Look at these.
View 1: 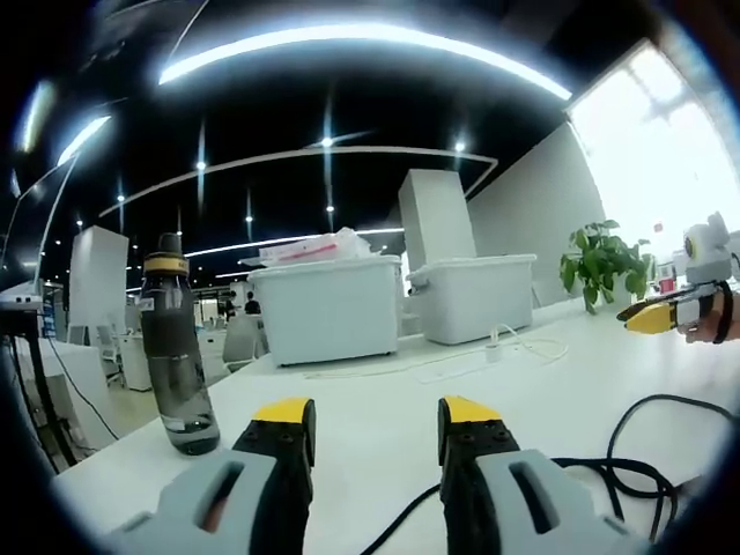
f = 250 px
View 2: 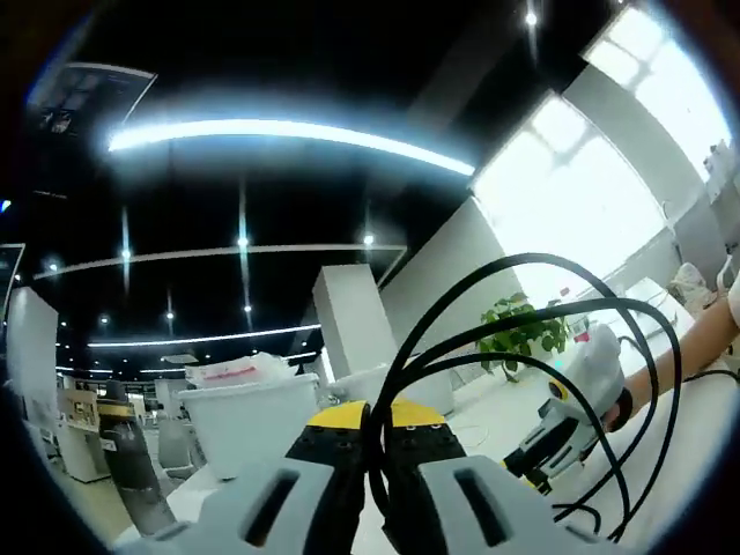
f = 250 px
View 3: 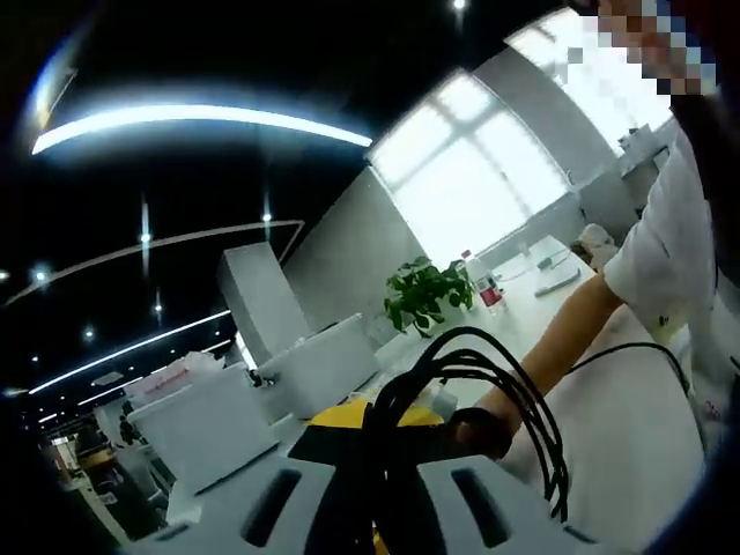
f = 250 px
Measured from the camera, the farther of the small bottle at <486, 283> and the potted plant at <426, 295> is the potted plant.
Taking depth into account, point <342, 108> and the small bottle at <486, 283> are 2.36 m apart.
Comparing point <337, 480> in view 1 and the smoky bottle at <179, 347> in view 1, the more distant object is the smoky bottle at <179, 347> in view 1.
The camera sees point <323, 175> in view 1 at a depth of 3.41 m.
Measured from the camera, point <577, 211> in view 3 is 1.67 m away.
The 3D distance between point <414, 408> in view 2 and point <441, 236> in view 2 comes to 3.47 m.
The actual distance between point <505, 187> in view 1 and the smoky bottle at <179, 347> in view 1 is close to 3.96 m.
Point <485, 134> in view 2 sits 2.21 m from the camera.
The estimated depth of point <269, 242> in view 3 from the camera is 3.77 m.
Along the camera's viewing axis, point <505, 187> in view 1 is 3.15 m out.
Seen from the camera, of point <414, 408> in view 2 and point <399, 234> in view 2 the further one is point <399, 234> in view 2.
